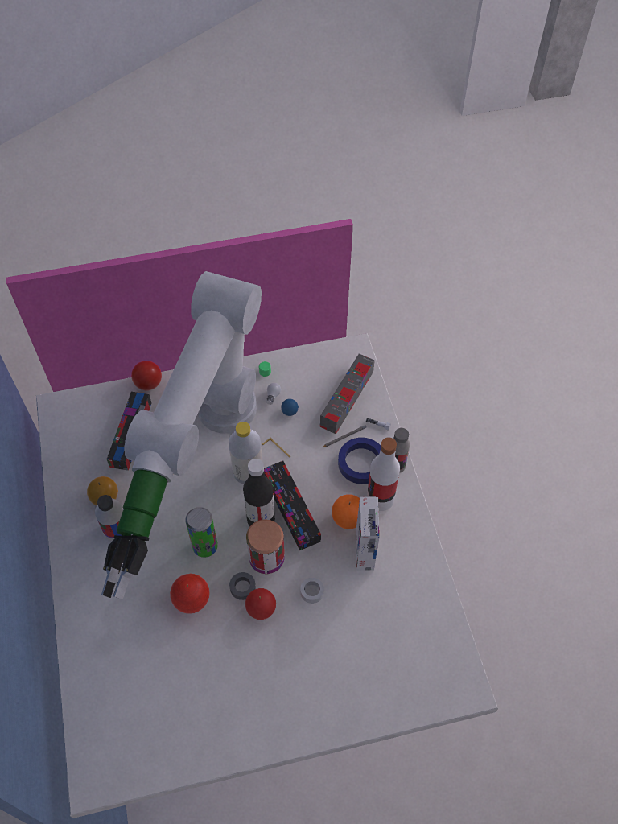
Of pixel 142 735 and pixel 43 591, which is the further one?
pixel 43 591

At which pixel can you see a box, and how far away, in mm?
(347, 393), 1975 mm

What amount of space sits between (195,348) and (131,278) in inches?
17.64

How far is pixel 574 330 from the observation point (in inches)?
129.04

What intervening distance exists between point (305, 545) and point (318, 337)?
0.802 m

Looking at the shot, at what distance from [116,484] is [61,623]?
306 mm

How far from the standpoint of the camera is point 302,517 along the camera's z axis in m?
1.816

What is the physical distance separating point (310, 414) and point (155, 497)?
1.561ft

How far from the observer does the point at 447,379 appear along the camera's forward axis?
3.153 m

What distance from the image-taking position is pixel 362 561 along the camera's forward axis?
5.759 ft

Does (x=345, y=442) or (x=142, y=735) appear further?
(x=345, y=442)

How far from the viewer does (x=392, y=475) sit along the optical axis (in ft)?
5.736

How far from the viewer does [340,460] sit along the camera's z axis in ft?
6.263

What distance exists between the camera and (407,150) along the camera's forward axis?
12.544ft

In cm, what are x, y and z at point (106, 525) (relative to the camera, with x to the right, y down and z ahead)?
(-41.2, 23.2, 176.6)

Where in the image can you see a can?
(265, 546)

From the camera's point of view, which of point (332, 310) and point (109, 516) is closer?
point (109, 516)

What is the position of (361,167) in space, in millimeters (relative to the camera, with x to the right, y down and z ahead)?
(228, -1058, 3763)

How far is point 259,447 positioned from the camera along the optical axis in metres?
1.812
